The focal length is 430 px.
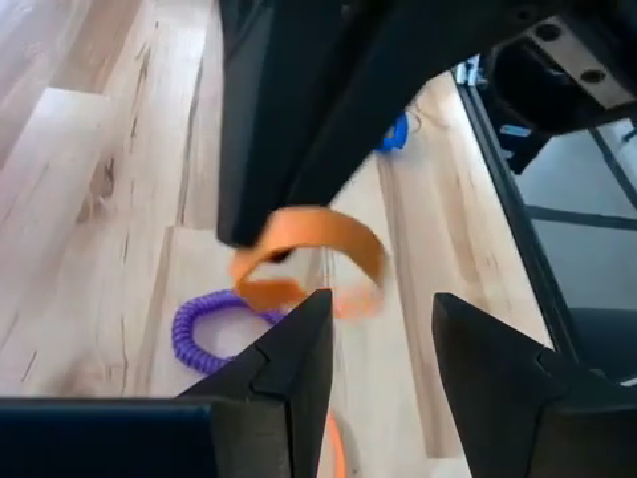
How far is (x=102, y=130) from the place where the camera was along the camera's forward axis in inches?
10.78

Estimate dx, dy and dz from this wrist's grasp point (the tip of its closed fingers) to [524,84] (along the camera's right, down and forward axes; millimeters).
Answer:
(49, -69, 23)

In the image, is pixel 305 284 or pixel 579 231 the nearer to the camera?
pixel 305 284

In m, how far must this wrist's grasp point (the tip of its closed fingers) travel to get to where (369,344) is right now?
0.122

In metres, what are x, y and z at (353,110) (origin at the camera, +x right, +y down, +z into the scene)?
(0.006, -0.020, 0.068)

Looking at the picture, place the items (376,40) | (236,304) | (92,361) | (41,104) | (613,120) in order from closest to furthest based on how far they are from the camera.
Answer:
(376,40), (613,120), (92,361), (236,304), (41,104)

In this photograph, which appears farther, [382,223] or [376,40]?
[382,223]

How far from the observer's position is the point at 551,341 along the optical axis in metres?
0.252

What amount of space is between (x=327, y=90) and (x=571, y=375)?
5.8 cm

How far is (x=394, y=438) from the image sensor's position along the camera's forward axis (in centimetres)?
19.9

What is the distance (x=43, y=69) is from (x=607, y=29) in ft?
1.061

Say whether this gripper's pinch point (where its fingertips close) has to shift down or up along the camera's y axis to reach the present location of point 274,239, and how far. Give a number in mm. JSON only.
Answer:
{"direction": "up", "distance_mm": 20}

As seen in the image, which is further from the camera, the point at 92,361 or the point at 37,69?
the point at 37,69

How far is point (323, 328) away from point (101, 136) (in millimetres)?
242

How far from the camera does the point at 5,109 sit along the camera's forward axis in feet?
0.876

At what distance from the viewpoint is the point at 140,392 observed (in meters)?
0.189

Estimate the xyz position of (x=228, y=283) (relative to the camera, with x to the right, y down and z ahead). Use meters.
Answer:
(-0.047, 0.023, 0.229)

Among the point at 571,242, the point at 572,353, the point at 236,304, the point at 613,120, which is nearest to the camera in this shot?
the point at 613,120

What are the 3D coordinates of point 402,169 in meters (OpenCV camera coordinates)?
(0.062, -0.051, 0.313)

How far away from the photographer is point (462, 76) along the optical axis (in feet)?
1.314

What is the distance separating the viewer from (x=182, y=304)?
213mm

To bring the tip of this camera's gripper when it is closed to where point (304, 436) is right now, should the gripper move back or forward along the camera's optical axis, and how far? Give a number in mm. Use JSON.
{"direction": "back", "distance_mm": 38}

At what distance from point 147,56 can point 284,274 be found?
0.678 feet

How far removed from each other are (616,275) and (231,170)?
6.299 ft

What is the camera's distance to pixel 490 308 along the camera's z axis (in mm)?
255

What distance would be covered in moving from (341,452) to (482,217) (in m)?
0.190

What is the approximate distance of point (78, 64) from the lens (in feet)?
0.998
